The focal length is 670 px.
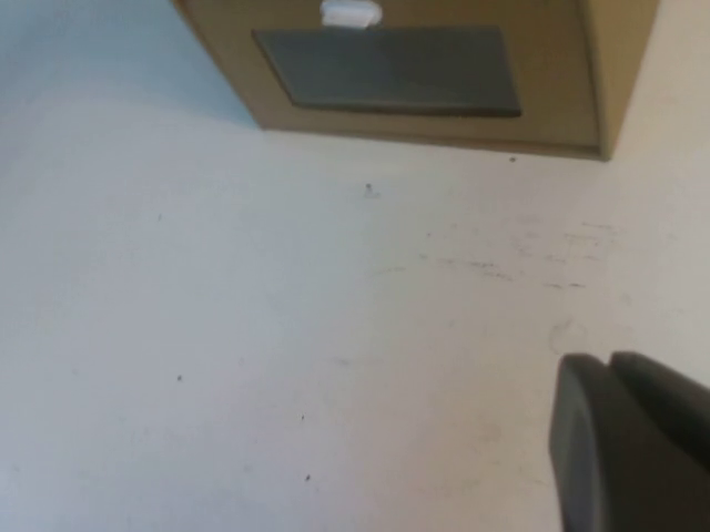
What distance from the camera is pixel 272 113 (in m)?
0.543

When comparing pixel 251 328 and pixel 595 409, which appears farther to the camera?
pixel 251 328

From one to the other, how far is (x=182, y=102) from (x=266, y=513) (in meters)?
0.424

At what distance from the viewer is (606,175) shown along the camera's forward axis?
430 mm

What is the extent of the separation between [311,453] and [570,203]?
22.5 centimetres

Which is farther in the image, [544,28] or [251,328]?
[251,328]

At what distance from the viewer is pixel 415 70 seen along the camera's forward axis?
0.422 meters

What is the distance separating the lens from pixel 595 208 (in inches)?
16.52

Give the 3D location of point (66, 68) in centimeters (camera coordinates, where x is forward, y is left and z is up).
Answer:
(79.1, 32.8, 24.1)

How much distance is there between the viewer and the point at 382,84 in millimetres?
449

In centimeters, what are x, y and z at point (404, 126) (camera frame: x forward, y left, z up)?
(48.4, -4.2, 10.6)

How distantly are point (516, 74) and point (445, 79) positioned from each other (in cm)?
4.8

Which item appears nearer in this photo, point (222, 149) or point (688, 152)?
point (688, 152)

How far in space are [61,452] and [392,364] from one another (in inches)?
9.56

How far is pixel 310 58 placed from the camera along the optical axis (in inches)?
17.86

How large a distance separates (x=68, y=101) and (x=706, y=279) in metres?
0.658

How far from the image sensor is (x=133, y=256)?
1.827ft

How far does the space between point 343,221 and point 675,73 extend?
24.6 cm

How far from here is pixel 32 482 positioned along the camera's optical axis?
464 millimetres

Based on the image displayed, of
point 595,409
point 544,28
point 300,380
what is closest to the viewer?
point 595,409

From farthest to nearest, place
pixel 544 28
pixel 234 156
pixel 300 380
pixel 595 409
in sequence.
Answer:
pixel 234 156 > pixel 300 380 > pixel 544 28 > pixel 595 409

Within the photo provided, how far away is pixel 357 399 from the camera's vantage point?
40.6 cm

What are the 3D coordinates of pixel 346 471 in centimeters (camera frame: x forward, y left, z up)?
(38.4, 0.0, -11.3)
